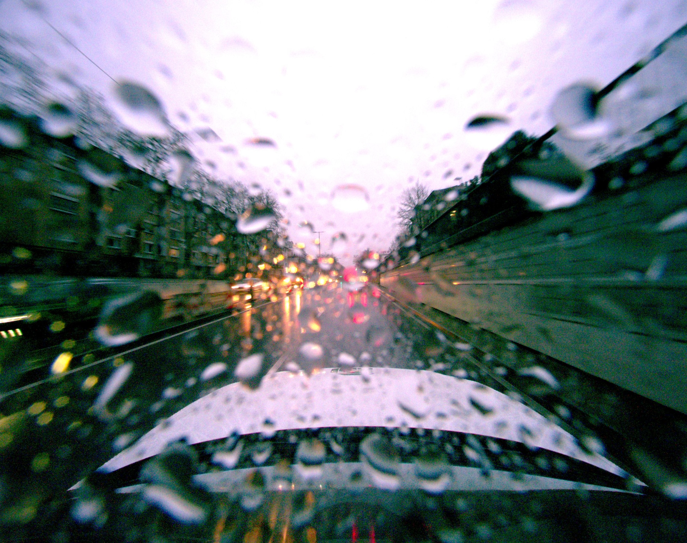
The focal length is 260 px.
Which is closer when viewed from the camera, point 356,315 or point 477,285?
point 477,285

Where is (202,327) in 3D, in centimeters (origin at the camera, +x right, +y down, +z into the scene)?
(-474, 185, 834)

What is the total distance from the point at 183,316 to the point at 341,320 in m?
5.12

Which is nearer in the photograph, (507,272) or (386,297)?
(507,272)

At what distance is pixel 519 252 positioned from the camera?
4428 millimetres

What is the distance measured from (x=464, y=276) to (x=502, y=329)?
195cm

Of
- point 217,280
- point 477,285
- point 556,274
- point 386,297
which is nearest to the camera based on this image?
point 556,274

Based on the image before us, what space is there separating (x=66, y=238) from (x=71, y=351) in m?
30.7

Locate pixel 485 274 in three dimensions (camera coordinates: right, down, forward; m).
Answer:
(3.02, 0.09, 5.65)

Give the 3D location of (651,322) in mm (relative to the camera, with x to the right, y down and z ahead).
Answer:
(2957, 504, 2505)

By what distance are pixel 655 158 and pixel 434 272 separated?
6.79 meters

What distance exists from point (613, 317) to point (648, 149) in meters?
1.72

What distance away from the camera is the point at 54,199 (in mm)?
24030

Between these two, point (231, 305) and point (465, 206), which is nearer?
point (465, 206)

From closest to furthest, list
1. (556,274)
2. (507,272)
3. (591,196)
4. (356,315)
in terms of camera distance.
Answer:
(591,196) < (556,274) < (507,272) < (356,315)

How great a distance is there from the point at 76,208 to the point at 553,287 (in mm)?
38038

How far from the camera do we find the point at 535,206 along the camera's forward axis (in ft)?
12.6

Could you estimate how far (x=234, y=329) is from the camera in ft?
33.7

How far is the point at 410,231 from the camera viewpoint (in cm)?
3843

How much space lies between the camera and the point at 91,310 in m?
7.10

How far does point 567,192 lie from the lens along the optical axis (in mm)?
3269

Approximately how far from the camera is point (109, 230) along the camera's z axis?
29087 mm

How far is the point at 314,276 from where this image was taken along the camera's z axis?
34510 mm
